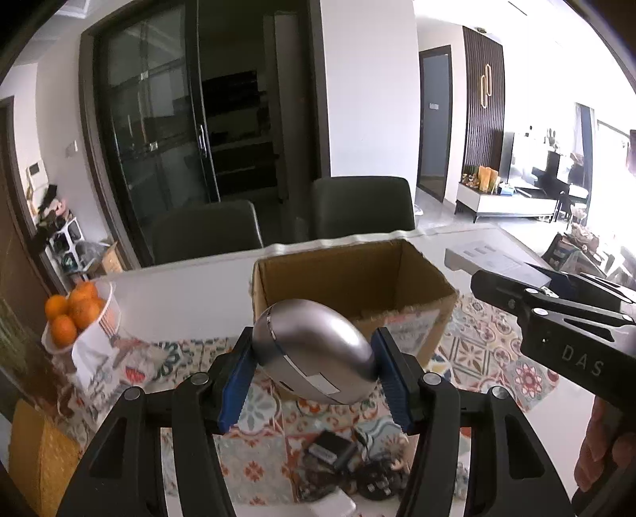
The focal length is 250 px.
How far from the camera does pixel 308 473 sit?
0.22 metres

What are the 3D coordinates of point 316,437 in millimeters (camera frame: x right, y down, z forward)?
(1, 223, 272)

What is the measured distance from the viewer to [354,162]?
1368 mm

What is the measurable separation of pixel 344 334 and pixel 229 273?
53.3 centimetres

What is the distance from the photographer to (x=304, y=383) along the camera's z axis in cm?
9.9

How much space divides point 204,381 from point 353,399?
0.215ft

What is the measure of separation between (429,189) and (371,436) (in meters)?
3.60

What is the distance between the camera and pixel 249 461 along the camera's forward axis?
241 millimetres

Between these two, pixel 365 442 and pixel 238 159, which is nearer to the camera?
pixel 365 442

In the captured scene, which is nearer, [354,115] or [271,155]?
[354,115]

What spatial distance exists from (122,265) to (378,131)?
6.698 ft

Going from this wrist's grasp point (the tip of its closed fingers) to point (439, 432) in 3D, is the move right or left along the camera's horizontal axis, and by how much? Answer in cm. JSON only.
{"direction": "right", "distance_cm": 3.5}

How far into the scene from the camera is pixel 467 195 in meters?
2.24

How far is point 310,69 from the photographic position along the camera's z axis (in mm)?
1125

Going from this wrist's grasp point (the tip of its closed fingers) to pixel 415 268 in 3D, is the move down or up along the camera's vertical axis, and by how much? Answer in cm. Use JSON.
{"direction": "up", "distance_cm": 3.8}

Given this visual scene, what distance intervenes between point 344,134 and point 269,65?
70.2cm

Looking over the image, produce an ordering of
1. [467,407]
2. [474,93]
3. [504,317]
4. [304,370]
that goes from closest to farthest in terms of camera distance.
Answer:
[467,407] < [304,370] < [504,317] < [474,93]

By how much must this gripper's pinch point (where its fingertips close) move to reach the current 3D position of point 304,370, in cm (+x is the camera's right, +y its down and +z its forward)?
(-0.4, 0.7, -3.4)

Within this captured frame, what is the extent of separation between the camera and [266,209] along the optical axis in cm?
268.3

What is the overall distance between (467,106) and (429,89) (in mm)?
1280

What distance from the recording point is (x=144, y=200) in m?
1.35

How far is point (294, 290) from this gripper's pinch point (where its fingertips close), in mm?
252

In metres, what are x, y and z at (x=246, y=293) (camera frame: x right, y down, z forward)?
(-0.150, 0.050, 0.519)

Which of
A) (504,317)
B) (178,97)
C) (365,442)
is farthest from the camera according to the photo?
(178,97)

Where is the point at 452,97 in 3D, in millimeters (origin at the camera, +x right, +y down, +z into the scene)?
(1593, -2013, 1981)

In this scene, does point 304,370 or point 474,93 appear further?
point 474,93

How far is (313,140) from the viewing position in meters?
1.41
